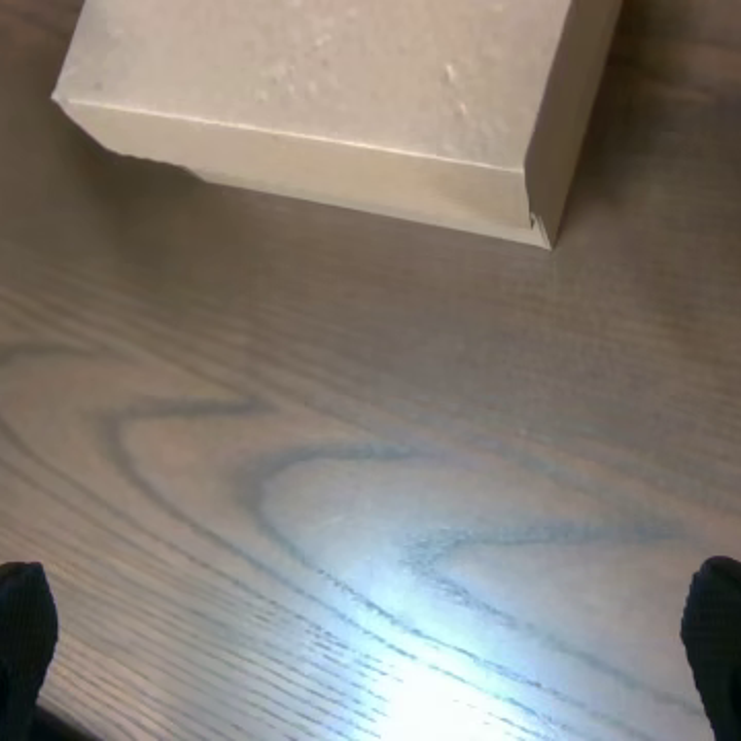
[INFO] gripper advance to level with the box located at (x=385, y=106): 0.162 m
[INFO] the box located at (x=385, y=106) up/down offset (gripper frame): up by 0.058 m
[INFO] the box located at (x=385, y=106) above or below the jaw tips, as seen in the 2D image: above
